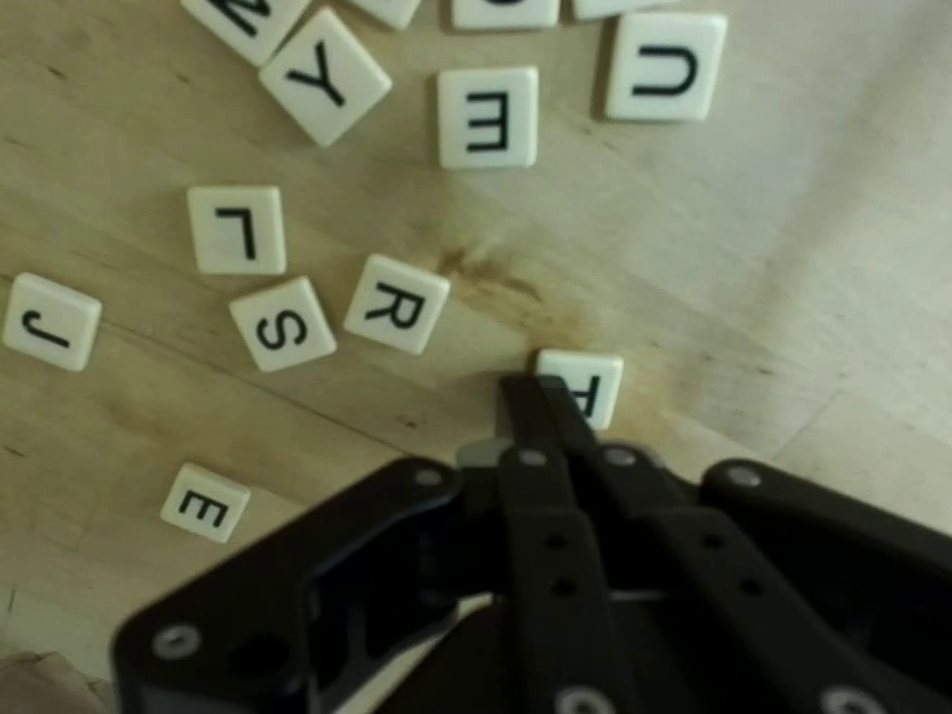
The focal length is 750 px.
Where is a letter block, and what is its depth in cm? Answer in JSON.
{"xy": [209, 498], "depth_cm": 18.9}
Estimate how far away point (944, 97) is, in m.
0.140
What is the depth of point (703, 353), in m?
0.168
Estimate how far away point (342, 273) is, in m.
0.163
